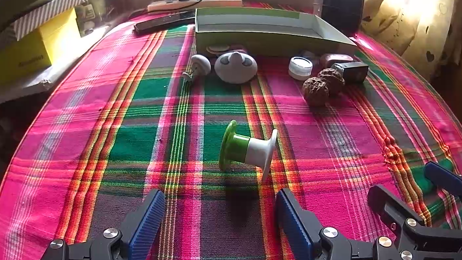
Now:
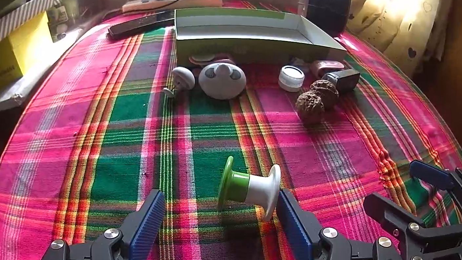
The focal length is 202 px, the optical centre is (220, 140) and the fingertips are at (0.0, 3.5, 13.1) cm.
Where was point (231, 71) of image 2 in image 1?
[243, 58]
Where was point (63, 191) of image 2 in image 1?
[84, 154]
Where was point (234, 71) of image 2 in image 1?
[246, 58]
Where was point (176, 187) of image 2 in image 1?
[186, 151]
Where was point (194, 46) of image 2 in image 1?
[212, 38]
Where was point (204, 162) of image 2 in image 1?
[213, 132]
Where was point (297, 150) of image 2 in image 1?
[301, 127]
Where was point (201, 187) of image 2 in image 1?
[208, 152]
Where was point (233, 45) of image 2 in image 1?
[248, 38]
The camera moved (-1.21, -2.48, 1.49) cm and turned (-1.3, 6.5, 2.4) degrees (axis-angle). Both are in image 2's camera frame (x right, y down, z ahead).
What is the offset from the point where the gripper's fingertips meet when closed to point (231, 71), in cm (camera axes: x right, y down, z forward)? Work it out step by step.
Same point in image 1: (243, 58)
Lens distortion: too large to triangulate
Estimated depth ≈ 18.2 cm
Right of the camera ≈ 1.0 cm
Down from the camera ≈ -6.5 cm
From the fingertips = (right, down, depth) − fingertips = (1.0, -6.5, 18.2) − (0.0, 3.5, 13.1) = (1.0, -10.0, 5.1) cm
Between the fingers? no
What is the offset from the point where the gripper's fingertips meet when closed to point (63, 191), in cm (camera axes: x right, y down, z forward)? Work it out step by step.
Same point in image 1: (84, 154)
Lens distortion: too large to triangulate
Estimated depth ≈ 11.5 cm
Right of the camera ≈ -11.8 cm
Down from the camera ≈ 3.8 cm
From the fingertips = (right, down, depth) − fingertips = (-11.8, 3.8, 11.5) − (0.0, 3.5, 13.1) = (-11.8, 0.3, -1.6) cm
Between the fingers? no
